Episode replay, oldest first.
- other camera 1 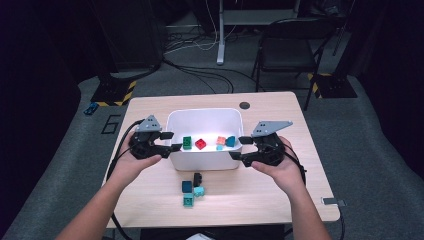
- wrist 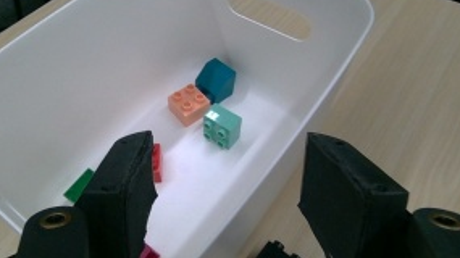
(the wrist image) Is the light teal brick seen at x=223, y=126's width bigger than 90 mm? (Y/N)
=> N
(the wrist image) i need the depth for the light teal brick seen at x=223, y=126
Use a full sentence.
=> The light teal brick seen at x=223, y=126 has a depth from the camera of 321 mm.
